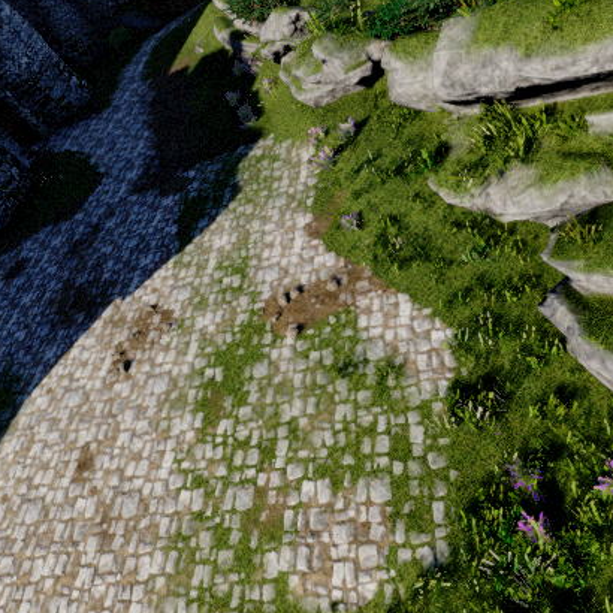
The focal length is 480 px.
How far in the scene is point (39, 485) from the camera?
12.2m

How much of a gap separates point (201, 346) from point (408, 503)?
643 centimetres

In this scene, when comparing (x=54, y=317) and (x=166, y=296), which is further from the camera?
(x=54, y=317)

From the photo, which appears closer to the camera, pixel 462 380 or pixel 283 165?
pixel 462 380

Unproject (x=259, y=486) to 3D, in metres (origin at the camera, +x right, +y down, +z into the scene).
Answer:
(-0.90, 3.51, 9.83)

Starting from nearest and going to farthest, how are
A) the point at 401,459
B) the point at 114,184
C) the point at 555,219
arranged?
the point at 401,459 < the point at 555,219 < the point at 114,184

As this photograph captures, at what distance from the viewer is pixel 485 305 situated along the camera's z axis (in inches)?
385

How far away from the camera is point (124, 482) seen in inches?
441

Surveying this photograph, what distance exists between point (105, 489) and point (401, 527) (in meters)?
6.80

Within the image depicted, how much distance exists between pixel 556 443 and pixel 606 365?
5.92ft

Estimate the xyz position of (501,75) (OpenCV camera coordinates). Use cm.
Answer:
(408, -483, 943)

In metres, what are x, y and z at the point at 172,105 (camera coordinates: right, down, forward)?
(-6.21, -9.45, 21.95)

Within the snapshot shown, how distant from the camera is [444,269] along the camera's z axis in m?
10.7

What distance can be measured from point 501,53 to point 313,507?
9608 millimetres

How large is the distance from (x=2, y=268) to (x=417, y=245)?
17142 millimetres

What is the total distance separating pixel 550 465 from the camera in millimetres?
7774

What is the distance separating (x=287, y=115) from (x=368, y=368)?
10131 millimetres

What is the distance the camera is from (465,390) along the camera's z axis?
362 inches

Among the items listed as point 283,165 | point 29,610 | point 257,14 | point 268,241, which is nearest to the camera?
point 29,610

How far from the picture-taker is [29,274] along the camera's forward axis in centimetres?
1865

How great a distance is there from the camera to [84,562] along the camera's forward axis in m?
10.6

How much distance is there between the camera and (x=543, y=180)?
9.22m

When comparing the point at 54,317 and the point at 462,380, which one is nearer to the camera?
the point at 462,380
